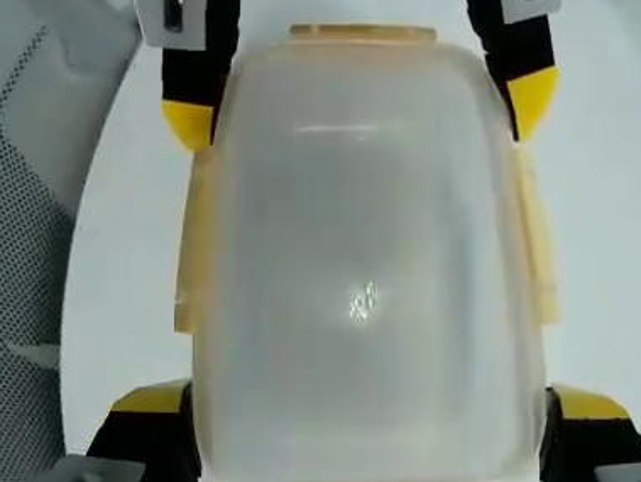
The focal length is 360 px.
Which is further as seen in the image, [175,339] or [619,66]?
[619,66]

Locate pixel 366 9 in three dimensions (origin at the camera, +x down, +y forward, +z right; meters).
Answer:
(-0.179, 0.233, 0.030)

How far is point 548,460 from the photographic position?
6.5 cm

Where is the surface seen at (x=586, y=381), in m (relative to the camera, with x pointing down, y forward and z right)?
(0.081, 0.148, 0.145)

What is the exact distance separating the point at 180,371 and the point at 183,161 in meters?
0.119

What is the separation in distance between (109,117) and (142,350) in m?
0.165

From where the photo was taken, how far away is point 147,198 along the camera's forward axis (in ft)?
0.641

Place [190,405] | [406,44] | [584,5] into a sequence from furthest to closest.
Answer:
[584,5]
[406,44]
[190,405]

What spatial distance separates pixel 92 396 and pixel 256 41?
0.840ft

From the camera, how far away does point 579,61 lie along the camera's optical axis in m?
0.215

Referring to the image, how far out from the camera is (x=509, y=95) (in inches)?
4.24

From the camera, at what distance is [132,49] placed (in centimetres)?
24.2

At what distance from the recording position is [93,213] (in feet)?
0.642

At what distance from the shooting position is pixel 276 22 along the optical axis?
0.233 metres

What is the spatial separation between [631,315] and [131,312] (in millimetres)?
296

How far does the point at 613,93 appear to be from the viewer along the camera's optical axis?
0.204 metres

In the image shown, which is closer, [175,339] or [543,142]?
[175,339]
